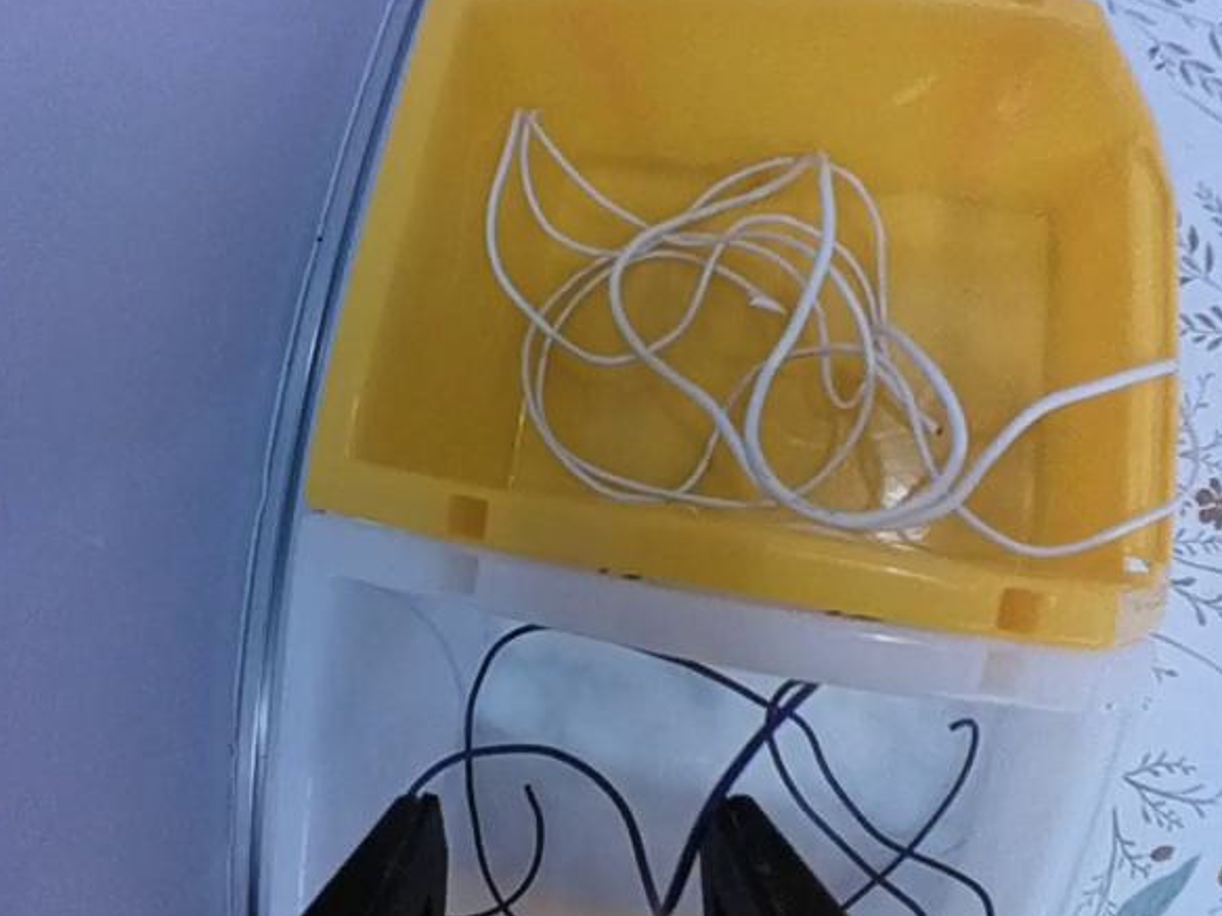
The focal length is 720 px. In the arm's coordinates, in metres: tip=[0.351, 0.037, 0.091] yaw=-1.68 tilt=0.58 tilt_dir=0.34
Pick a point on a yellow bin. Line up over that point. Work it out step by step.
Yellow bin: pixel (982, 103)
Spot straight below the gripper: (670, 687)
Gap right in the image ≈ 0.081 m
Gap up in the image ≈ 0.135 m
Image right, in the arm's axes = (cos(yaw), sin(yaw)) = (cos(-1.68), sin(-1.68)) = (-0.109, -0.994)
Image up, in the arm's axes = (-sin(yaw), cos(yaw)) = (0.994, -0.109)
Move = gap right × image right + gap up × image up = 0.081 × (-0.109, -0.994) + 0.135 × (0.994, -0.109) = (0.125, -0.095) m
Goal = tip + move = (0.351, 0.037) + (0.125, -0.095) = (0.476, -0.058) m
Distance to move = √(0.125² + (-0.095)²) = 0.157 m
Lined up before moving (within 0.02 m)? 0.157 ≥ 0.02, so no
